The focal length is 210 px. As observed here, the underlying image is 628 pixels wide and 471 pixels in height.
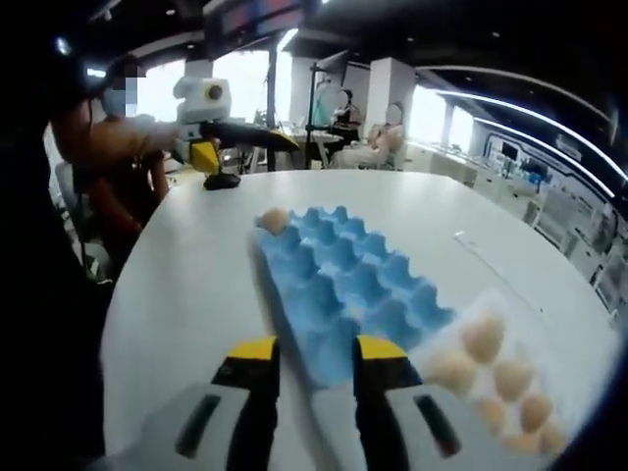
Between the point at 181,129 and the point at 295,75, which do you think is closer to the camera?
the point at 181,129

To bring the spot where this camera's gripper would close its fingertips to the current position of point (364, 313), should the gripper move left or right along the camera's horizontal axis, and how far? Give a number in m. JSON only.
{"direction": "right", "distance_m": 0.026}

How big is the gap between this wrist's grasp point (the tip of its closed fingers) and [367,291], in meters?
0.068

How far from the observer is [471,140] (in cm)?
418.9

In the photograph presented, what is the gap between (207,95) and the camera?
18.9 cm

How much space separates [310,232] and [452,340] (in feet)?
0.671

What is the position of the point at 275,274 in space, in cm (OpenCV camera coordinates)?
(-3.9, 3.0, 18.6)

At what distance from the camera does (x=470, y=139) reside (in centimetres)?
418.2

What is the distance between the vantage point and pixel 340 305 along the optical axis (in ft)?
0.524

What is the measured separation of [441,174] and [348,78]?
3.006m

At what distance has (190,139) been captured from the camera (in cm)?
18.9

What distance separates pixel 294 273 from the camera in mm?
199

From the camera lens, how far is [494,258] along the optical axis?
286mm

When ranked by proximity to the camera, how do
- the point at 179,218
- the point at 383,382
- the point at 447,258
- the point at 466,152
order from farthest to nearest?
the point at 466,152, the point at 179,218, the point at 447,258, the point at 383,382

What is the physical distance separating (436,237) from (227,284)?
1.122 feet

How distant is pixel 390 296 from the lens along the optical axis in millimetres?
166

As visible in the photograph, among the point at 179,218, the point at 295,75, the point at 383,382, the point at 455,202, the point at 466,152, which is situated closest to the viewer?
the point at 383,382

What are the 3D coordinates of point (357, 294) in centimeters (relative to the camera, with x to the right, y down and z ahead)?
(3.8, 4.9, 18.3)

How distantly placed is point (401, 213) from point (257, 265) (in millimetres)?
311

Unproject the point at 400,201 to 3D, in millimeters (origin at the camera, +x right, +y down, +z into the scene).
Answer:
(202, -97, 461)

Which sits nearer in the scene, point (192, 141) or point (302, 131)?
point (192, 141)

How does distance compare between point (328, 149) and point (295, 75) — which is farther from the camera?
point (295, 75)

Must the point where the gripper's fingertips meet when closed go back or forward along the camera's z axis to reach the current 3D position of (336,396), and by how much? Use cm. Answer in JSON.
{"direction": "back", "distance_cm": 3.0}

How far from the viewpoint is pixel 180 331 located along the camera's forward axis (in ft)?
0.494

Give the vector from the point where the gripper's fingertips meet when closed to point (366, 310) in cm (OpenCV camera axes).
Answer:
(3.0, 0.1, 3.3)

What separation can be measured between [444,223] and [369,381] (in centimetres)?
42.6

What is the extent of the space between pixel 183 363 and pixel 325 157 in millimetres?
2232
